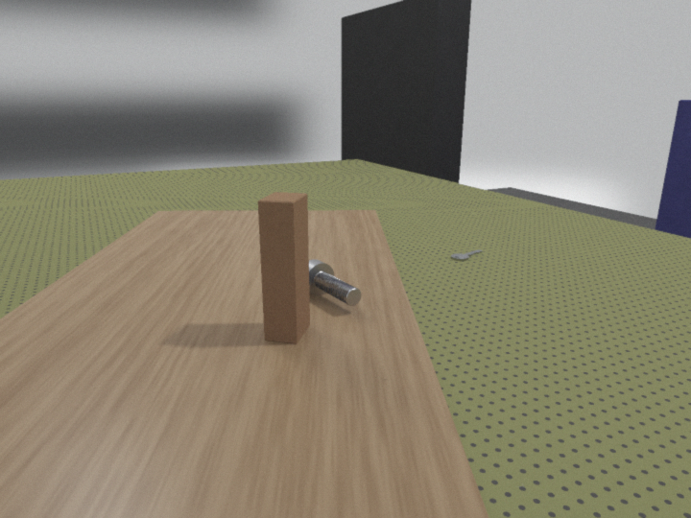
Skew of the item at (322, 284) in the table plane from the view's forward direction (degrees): 35 deg
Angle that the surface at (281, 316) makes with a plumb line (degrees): 0 deg
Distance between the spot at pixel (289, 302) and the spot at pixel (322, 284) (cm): 8.5 cm
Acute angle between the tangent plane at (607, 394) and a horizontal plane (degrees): 0 deg
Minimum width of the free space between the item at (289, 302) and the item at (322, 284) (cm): 3.4 cm
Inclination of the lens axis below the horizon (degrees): 18 deg
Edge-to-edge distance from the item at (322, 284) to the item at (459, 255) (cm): 16.7 cm
